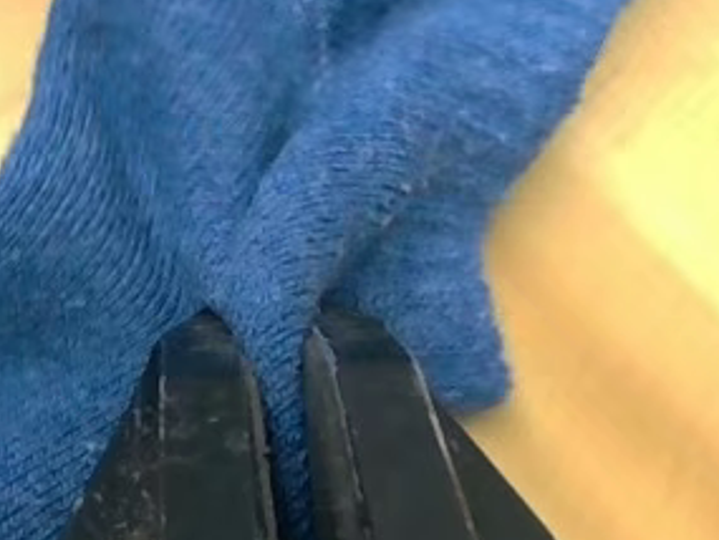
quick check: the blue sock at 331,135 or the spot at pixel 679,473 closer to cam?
the blue sock at 331,135
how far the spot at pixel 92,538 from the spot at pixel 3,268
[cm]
3.8 cm
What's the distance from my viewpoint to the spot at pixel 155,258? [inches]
3.8 in
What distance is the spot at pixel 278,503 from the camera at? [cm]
8.5 cm
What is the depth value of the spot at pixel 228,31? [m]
0.104 m
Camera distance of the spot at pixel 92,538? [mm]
65 mm
